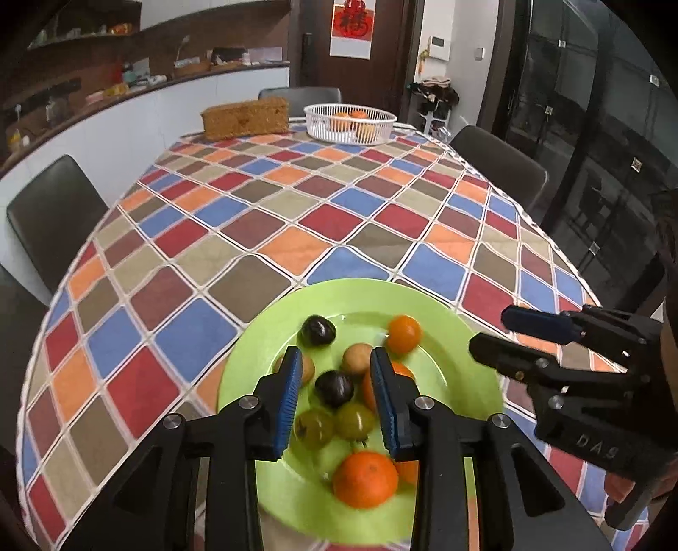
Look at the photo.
Of the spot at <386, 292> and the spot at <554, 292>, the lower depth value goes to the spot at <386, 292>.
Of the spot at <138, 393> and the spot at <345, 89>, the lower depth value goes to the spot at <138, 393>.
Of the spot at <384, 488> and the spot at <347, 76>, the lower depth value goes to the spot at <384, 488>.
Seen from the camera, the spot at <503, 279> lies at a depth of 11.7 inches.
A straight line from the spot at <386, 292> to the spot at <345, 89> would be 86.9 inches long.
The estimated distance from the spot at <347, 76> to the spot at <554, 292> is 86.3 inches.
